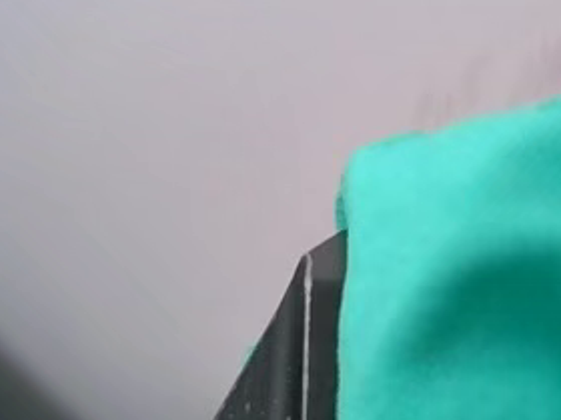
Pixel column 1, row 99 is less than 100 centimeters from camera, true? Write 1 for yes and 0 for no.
1
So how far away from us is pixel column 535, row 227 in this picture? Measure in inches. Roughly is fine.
2 inches.
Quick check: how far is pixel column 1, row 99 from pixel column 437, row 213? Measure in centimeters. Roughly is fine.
86 centimeters.
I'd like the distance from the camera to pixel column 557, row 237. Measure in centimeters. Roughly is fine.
6 centimeters.
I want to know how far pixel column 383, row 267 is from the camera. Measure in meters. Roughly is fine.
0.07 meters.
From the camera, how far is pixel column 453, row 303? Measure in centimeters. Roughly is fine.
6 centimeters.
